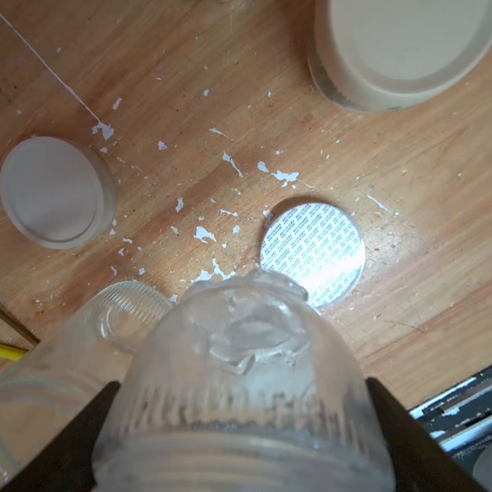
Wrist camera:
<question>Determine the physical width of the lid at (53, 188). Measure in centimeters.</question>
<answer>roughly 8.0cm</answer>
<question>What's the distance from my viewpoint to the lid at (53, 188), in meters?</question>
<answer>roughly 0.208m</answer>
